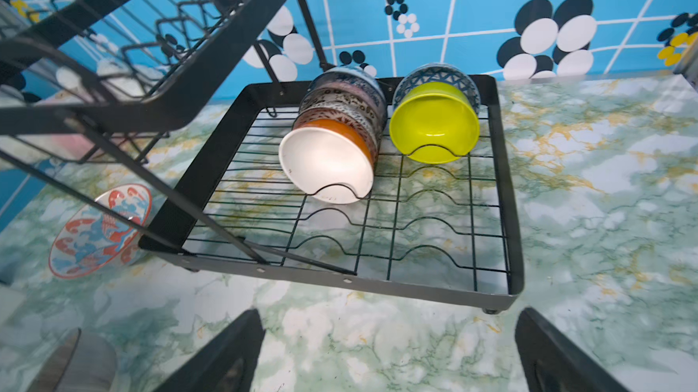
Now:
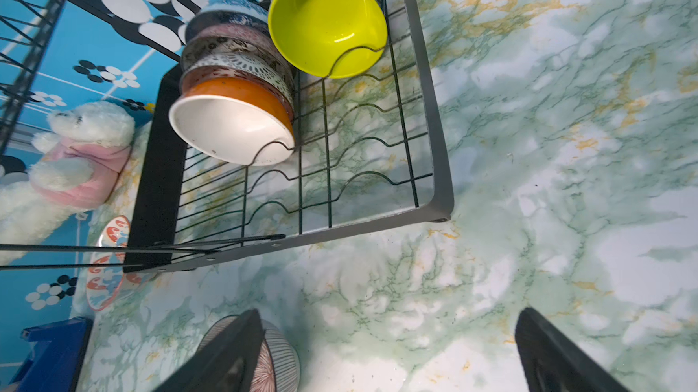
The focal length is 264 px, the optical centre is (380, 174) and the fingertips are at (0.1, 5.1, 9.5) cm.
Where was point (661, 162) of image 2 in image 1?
[659, 325]
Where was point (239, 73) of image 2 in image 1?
[359, 127]
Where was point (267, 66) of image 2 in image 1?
[372, 128]
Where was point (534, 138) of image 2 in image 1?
[569, 272]
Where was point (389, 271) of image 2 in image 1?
[430, 344]
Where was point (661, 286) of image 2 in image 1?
out of view
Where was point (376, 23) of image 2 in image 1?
[466, 138]
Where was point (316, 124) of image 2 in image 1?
[380, 186]
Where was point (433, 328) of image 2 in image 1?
out of view
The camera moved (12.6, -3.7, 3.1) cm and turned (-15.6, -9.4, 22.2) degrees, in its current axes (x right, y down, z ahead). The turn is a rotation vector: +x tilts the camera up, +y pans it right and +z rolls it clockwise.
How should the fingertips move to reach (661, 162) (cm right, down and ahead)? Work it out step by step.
Same point in image 1: (659, 325)
Lens distortion: small
Without the rotation = (659, 325) rotated by (15.6, 9.4, -22.2) degrees = (777, 127)
Shift in x = 777 - 661 = 116 px
Pixels from centre = 777 - 380 = 397 px
Depth = (focal length * move right - pixels from centre * move ahead) / shift = (264 * 12.6 - 397 * 3.1) / 116 = (3326.4 - 1230.7) / 116 = 2095.7 / 116 = 18.1 cm
Right of the camera = (x - centre x) * depth / focal length = (661 - 380) * 18.1 / 264 = 19.3 cm
Down from the camera = (y - centre y) * depth / focal length = (162 - 174) * 18.1 / 264 = -0.8 cm
From the fingertips = (right, down, depth) - fingertips = (19.3, -0.8, 18.1) - (0.1, 5.1, 9.5) = (19.2, -5.9, 8.6) cm
Between the fingers? no
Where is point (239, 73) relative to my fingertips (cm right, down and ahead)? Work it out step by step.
Same point in image 1: (359, 127)
Lens distortion: small
Without the rotation = (359, 127) rotated by (15.6, 9.4, -22.2) degrees = (369, 53)
Shift in x = 369 - 239 = 130 px
Pixels from centre = 369 - 380 = -11 px
Depth = (focal length * move right - pixels from centre * move ahead) / shift = (264 * 12.6 - (-11) * 3.1) / 130 = (3326.4 - (-34.1)) / 130 = 3360.5 / 130 = 25.9 cm
Right of the camera ≈ -14.0 cm
Down from the camera ≈ -9.3 cm
From the fingertips = (right, down, depth) - fingertips = (-14.0, -9.3, 25.9) - (0.1, 5.1, 9.5) = (-14.1, -14.4, 16.4) cm
Between the fingers? no
